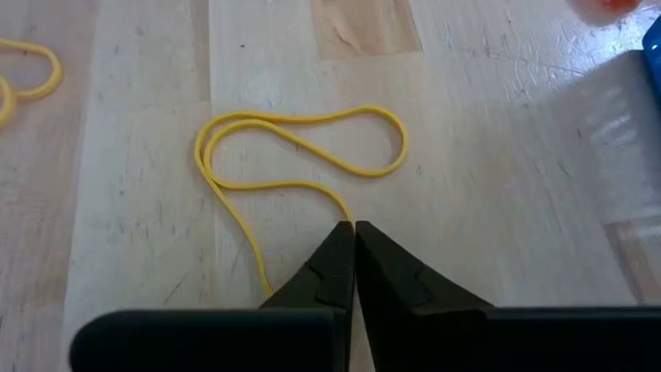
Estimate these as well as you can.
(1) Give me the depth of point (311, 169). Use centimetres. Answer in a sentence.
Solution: It's about 11.1 centimetres away.
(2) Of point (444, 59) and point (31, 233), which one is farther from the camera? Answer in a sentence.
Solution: Point (444, 59) is more distant.
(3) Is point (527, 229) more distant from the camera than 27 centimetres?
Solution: no
